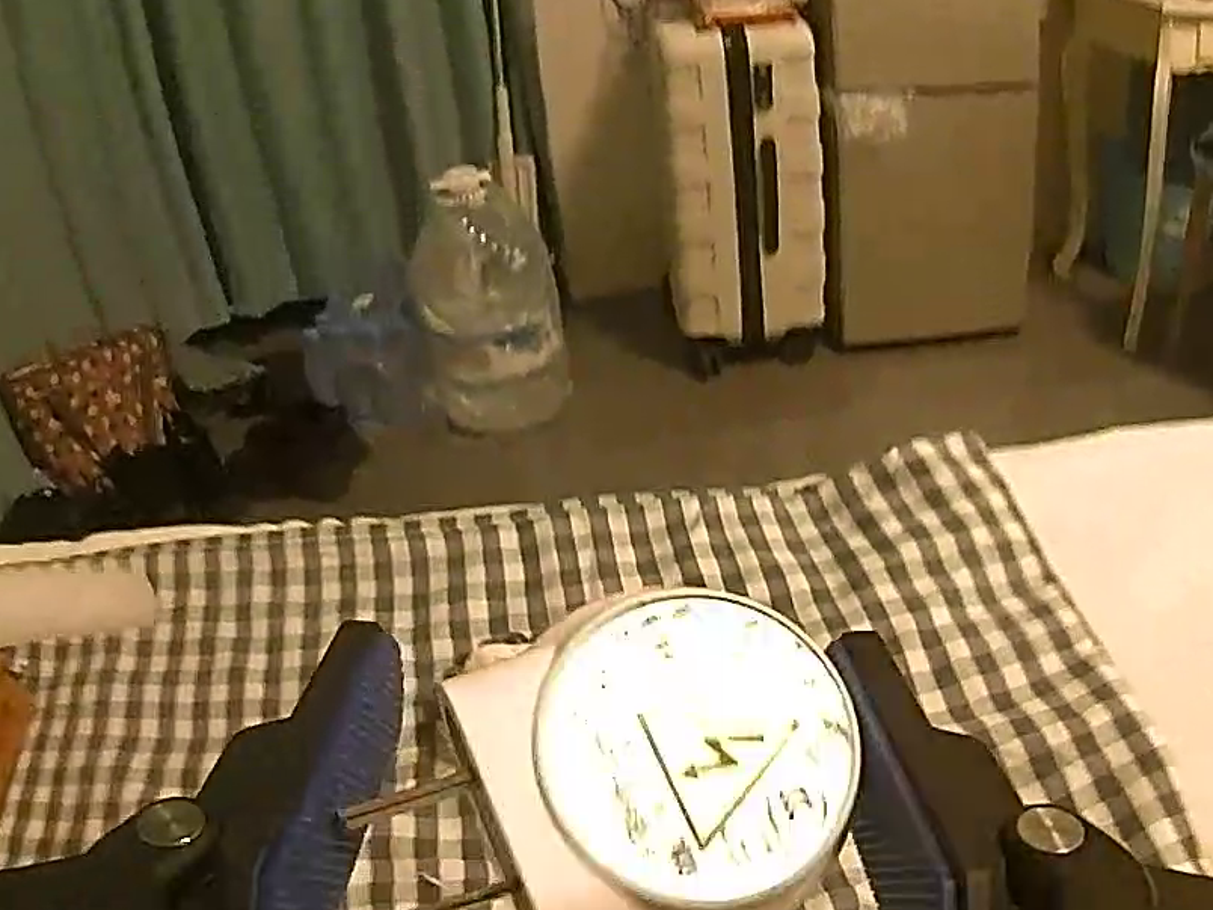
From the lens, the small fridge at pixel [927, 14] is about 4.5 feet away.
The real-world width of the white suitcase is close to 0.8 feet.
